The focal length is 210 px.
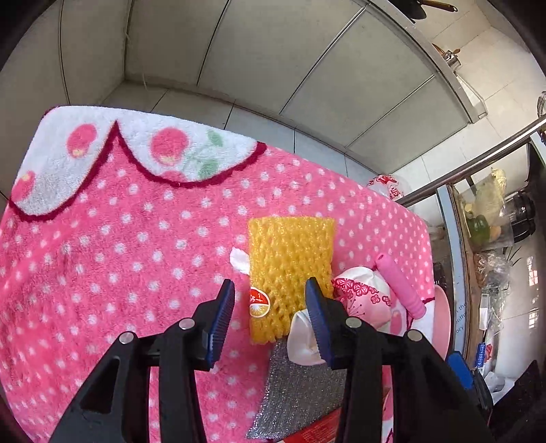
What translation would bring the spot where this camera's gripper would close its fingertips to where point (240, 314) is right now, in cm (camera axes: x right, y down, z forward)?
(-2.1, 2.2, 0.4)

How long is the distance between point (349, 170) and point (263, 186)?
1.033m

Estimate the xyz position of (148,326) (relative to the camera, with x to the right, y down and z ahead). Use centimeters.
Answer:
(-7.7, 5.9, 10.6)

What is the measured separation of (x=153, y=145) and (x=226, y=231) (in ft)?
0.289

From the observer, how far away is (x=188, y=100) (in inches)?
29.49

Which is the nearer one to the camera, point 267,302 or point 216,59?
point 267,302

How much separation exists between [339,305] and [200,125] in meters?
0.161

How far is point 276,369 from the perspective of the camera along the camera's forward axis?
5.01 inches

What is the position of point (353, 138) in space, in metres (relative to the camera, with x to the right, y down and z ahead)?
(0.411, -0.471, 0.928)

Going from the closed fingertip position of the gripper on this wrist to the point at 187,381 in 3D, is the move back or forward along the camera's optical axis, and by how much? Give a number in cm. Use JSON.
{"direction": "back", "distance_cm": 8.0}

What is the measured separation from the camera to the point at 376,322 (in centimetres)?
12.0

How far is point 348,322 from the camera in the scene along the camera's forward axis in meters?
0.076

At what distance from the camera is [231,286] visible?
11.4cm

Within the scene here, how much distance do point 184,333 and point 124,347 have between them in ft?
0.089

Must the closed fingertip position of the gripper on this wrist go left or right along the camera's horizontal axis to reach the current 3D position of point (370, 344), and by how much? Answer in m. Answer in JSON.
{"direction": "right", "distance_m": 0.036}

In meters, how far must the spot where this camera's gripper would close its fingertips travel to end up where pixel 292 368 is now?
0.068

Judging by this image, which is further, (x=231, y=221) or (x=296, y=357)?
(x=231, y=221)

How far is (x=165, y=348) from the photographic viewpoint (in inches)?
2.45

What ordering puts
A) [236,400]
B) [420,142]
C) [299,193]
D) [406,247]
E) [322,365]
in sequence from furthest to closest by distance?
[420,142] > [406,247] > [299,193] > [322,365] > [236,400]

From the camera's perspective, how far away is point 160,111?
26.83 inches

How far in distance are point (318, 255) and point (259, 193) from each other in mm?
71

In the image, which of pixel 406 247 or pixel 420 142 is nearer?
pixel 406 247

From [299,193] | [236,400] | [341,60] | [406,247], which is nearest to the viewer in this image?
[236,400]

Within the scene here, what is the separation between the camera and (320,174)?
19.2 cm

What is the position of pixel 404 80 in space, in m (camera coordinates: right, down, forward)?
(0.532, -0.607, 0.548)

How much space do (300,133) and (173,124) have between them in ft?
3.134

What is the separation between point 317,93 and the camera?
2.370ft
